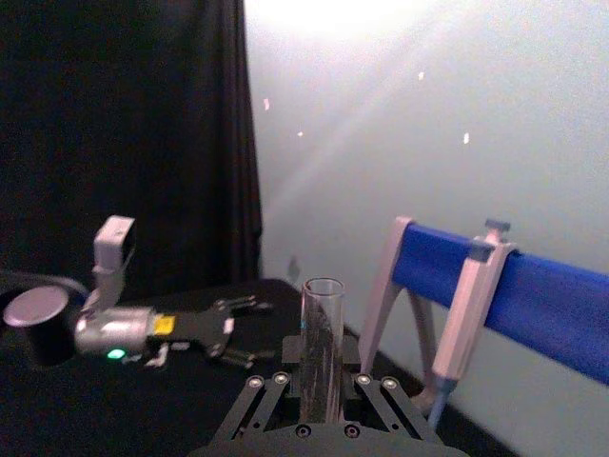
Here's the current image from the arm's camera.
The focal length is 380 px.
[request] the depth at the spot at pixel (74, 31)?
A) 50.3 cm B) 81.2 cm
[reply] B
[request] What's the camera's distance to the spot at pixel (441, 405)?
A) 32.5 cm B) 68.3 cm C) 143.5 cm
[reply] A
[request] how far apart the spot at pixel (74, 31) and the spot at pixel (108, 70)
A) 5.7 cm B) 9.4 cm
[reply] B
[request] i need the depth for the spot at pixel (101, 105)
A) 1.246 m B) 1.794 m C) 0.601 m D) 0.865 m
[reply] D
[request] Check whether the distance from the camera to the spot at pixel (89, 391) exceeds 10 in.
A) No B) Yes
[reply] B
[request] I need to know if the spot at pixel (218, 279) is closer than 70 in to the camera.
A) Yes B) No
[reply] A
